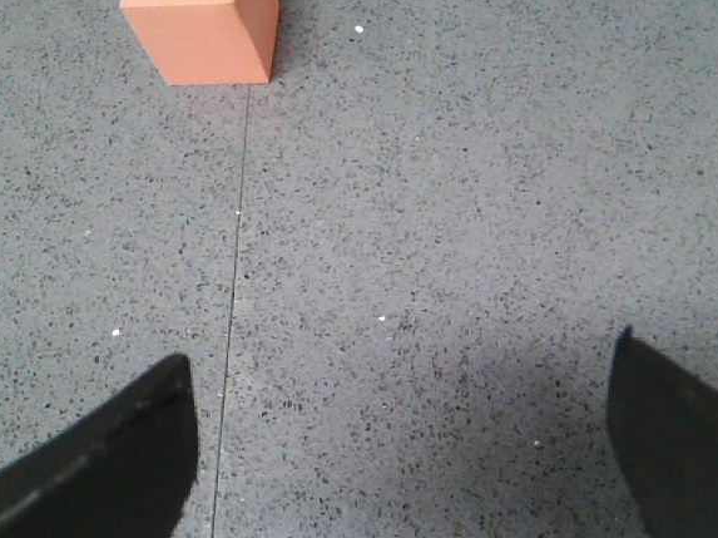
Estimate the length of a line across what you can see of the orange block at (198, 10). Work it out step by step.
Physical size ≈ 8.8 cm
Edge pixels: (123, 10), (278, 10)
Size in pixels = 278 − 123 = 155 px
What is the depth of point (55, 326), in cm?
30.1
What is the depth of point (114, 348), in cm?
29.5
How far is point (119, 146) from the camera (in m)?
0.34
